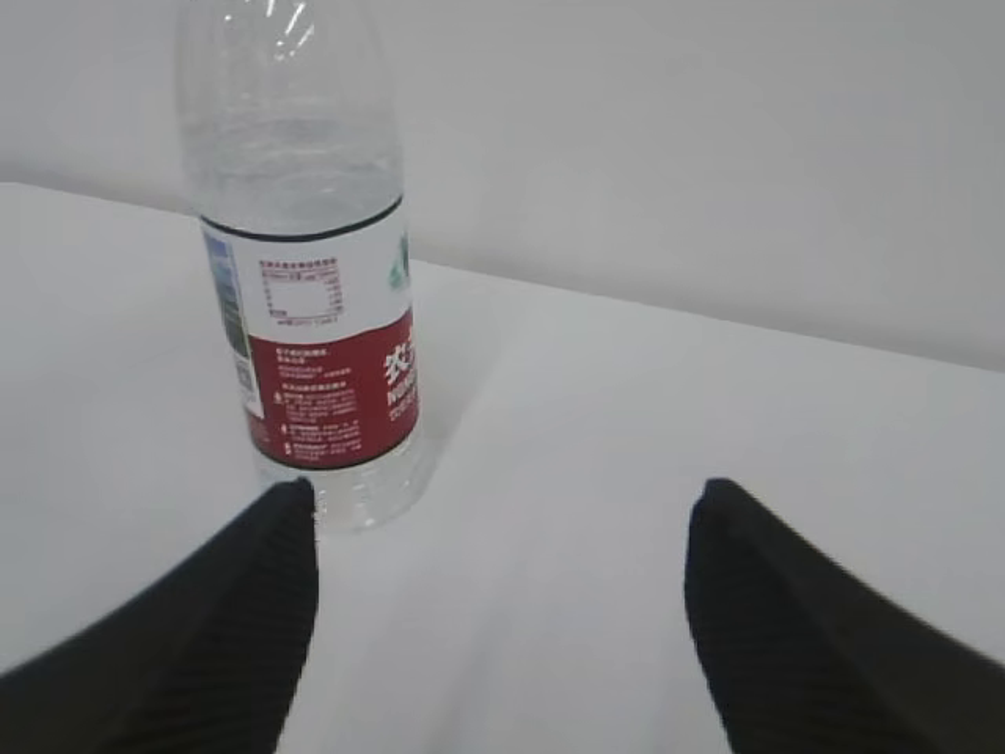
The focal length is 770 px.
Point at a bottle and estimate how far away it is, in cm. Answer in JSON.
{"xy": [291, 156], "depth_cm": 20.9}
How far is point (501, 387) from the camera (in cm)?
36.4
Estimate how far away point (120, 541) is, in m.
0.28
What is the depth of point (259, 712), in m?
0.10
